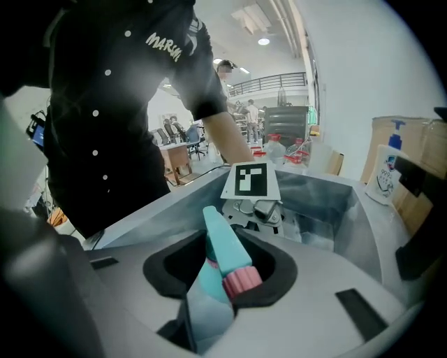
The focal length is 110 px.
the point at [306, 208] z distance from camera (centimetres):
25.9
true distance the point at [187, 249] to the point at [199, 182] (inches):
8.1
